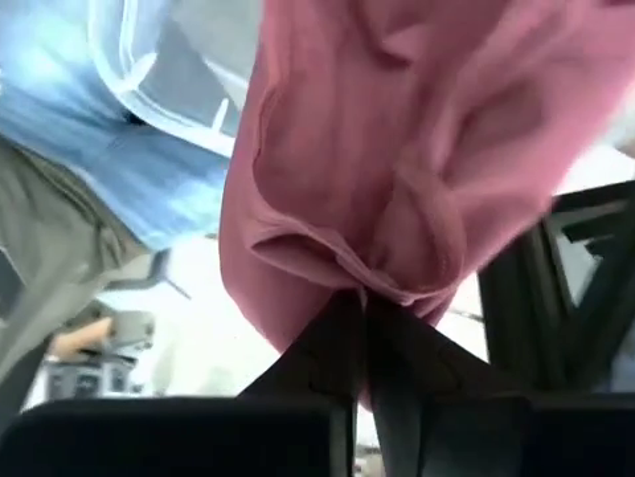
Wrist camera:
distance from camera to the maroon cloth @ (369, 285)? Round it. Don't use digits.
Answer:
ten centimetres
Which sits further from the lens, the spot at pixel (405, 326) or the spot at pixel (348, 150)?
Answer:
the spot at pixel (348, 150)
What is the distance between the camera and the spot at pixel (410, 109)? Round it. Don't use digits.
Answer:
twelve centimetres
